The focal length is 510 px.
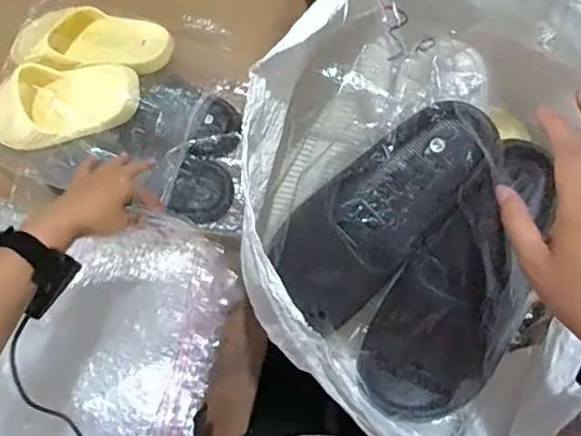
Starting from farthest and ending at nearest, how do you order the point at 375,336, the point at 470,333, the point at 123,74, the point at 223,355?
the point at 223,355 → the point at 123,74 → the point at 375,336 → the point at 470,333

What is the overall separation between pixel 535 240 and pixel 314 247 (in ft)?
0.595

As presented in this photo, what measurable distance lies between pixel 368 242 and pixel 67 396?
47.0 centimetres

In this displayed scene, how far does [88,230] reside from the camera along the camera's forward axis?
1.691ft

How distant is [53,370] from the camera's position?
2.193 feet

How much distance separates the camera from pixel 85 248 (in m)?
0.668

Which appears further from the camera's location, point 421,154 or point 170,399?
point 170,399

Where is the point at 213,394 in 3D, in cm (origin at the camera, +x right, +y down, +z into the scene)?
(-10.1, 22.9, 68.3)

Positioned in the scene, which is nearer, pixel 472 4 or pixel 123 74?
pixel 472 4

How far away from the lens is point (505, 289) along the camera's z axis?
1.398 ft

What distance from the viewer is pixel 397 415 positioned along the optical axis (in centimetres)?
47.3

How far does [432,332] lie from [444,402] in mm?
62

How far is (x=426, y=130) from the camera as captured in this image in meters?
0.468

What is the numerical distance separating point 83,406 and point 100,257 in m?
0.184

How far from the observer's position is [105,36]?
0.663 metres

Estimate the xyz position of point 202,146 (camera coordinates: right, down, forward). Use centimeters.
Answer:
(-11.9, -9.8, 67.8)

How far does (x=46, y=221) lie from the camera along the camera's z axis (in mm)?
488

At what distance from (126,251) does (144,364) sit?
14.7 cm

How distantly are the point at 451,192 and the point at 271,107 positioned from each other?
177 mm

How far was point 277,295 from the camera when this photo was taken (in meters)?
0.374

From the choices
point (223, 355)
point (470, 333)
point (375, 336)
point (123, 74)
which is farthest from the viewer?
point (223, 355)

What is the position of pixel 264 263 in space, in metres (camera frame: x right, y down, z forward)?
(-0.020, 0.032, 0.377)

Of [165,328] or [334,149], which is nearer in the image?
[334,149]
